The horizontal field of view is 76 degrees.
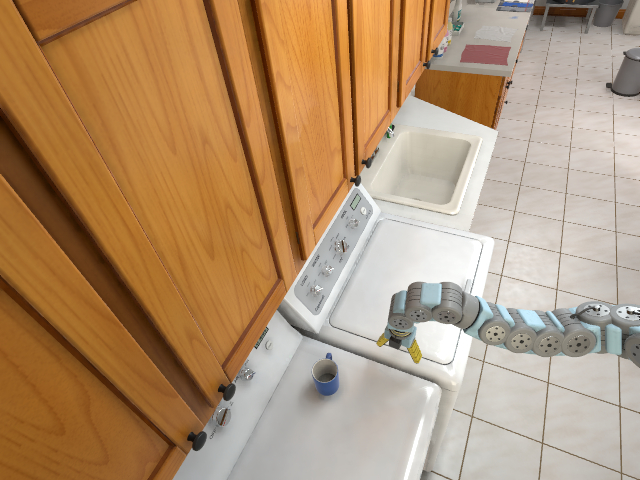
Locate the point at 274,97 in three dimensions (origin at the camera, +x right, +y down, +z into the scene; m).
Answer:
(-0.079, -0.247, 0.713)

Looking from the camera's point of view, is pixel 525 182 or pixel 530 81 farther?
pixel 530 81

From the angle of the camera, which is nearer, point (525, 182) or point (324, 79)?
point (324, 79)

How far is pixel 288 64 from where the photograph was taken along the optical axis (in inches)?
29.02

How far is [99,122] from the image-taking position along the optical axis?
428 millimetres

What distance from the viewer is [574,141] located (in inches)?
140.18

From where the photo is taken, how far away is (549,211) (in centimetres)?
300.9

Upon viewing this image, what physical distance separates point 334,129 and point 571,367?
79.06 inches

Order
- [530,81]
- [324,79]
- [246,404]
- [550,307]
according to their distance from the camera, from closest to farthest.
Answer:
[324,79], [246,404], [550,307], [530,81]

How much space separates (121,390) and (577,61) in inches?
217.62

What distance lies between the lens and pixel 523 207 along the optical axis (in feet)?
10.052

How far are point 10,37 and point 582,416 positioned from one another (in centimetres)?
250.8

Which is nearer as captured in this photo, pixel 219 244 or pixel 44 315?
pixel 44 315

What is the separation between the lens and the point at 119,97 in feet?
1.449

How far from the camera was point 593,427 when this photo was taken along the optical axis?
198.4cm

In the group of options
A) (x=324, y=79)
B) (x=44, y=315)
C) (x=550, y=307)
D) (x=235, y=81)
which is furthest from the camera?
(x=550, y=307)

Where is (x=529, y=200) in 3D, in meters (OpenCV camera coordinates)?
(1.581, -0.298, 3.109)

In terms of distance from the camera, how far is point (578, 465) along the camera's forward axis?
188.0 centimetres

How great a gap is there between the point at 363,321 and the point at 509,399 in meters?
1.197

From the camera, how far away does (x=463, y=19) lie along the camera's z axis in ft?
10.879

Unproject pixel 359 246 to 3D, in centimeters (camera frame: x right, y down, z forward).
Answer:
(15.9, 2.6, 166.1)

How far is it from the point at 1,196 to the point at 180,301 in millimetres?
292

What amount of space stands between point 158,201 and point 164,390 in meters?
0.293
